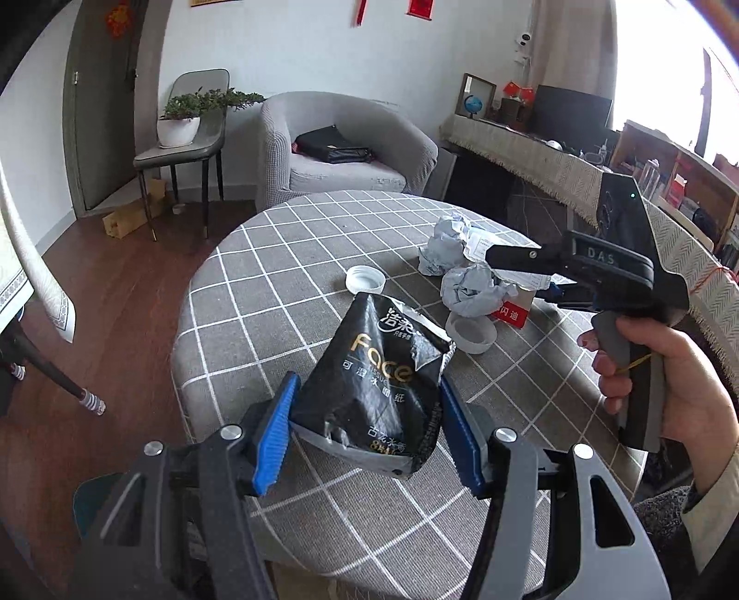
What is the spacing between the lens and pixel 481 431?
77 millimetres

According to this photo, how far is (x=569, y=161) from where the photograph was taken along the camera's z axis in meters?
0.719

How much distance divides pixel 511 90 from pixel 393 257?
1.881 m

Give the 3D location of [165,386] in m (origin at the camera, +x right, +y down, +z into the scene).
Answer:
(-0.553, 0.221, 0.612)

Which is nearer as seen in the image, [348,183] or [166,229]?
[348,183]

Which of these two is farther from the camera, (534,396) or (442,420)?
(534,396)

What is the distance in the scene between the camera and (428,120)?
55.81 inches

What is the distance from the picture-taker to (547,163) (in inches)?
32.41

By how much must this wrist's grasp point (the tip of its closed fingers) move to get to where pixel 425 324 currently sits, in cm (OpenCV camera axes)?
(2.7, -2.6, -0.1)

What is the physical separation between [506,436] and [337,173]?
107.8 cm

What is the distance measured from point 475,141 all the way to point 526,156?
1.316 ft

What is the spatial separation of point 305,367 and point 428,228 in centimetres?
25.3

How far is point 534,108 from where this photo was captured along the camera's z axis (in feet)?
3.933

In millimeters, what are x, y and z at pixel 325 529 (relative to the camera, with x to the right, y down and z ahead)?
(-18, 98, 95)

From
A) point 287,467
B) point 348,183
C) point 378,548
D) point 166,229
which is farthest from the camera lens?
point 166,229

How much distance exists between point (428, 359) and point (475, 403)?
2.83 inches

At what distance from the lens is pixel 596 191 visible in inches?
24.99

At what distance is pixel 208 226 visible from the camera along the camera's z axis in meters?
1.236

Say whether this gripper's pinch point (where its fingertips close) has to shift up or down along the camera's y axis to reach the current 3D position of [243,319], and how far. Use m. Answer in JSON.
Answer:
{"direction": "up", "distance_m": 0.026}

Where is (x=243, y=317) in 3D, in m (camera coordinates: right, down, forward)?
(-0.084, 0.008, 0.180)

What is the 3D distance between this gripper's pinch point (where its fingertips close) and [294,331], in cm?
7.1

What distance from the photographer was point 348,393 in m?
0.101

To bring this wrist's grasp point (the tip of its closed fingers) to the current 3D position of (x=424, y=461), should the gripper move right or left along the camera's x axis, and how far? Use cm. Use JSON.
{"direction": "right", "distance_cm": 2.2}

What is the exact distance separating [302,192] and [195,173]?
93.1cm

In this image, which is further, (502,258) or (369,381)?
(502,258)

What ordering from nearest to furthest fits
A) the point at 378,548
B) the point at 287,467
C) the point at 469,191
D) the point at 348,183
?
the point at 378,548
the point at 287,467
the point at 348,183
the point at 469,191

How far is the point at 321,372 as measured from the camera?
0.107m
